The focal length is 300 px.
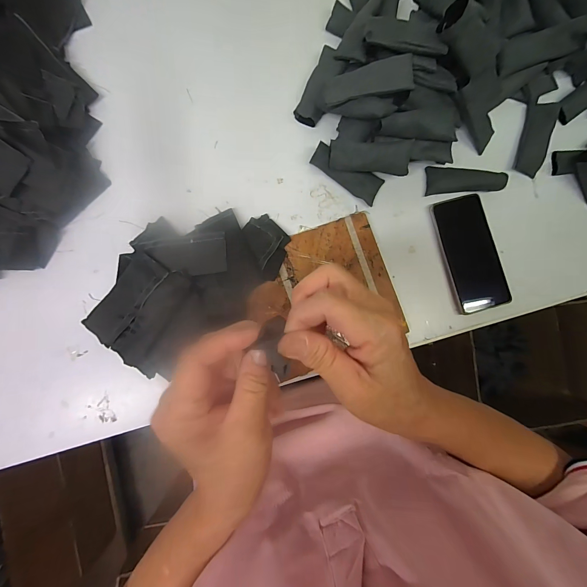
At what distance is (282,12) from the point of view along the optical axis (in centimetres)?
43.6

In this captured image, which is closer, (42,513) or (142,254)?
(142,254)

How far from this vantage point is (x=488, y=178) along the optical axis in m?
0.41

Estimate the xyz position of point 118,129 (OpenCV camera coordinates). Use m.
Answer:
(-0.238, -0.225, 0.410)

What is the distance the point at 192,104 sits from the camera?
16.52 inches

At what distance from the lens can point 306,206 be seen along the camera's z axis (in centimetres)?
41.7

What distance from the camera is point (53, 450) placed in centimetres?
38.6

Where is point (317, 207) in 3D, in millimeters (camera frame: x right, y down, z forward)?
(34, -122, 418)

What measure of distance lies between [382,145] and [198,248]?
0.27 m

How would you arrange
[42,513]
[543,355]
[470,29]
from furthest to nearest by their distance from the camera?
[543,355]
[42,513]
[470,29]

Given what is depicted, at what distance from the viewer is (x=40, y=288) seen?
392mm

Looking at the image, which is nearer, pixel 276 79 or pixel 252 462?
pixel 252 462

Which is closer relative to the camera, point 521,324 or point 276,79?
point 276,79

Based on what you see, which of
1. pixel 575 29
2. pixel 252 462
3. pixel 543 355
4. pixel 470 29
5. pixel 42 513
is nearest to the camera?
pixel 252 462

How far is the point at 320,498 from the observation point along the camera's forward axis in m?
0.25

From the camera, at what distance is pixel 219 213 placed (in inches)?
16.03

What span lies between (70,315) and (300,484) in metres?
0.35

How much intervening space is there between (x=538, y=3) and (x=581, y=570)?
58.9 centimetres

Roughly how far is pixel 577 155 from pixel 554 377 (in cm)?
71.7

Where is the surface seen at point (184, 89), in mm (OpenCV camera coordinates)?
(-153, -290, 420)

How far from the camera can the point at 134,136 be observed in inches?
16.18

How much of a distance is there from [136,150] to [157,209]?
0.290 feet

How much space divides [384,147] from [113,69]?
0.39 metres
